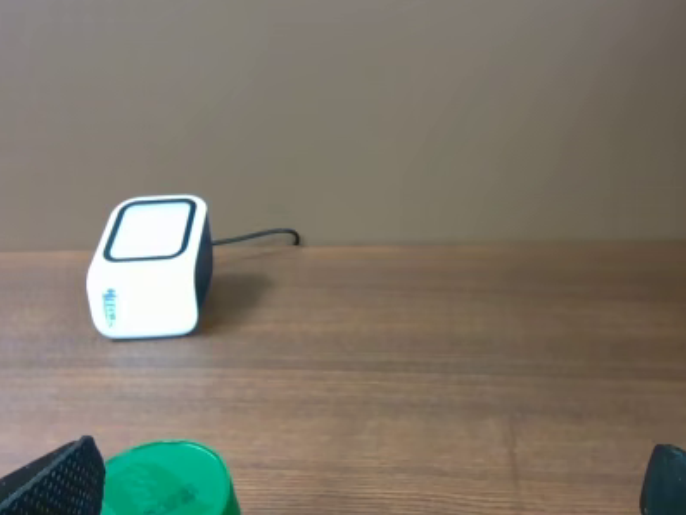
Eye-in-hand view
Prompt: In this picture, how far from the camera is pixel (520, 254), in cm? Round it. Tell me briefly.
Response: From the lens, pixel (520, 254) is about 59 cm away.

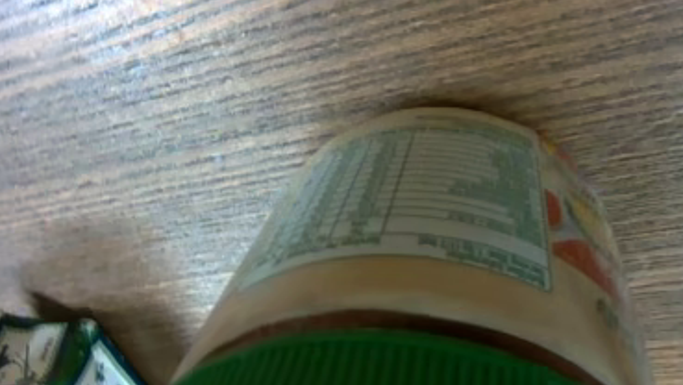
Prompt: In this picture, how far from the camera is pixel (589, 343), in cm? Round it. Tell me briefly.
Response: From the lens, pixel (589, 343) is about 7 cm away.

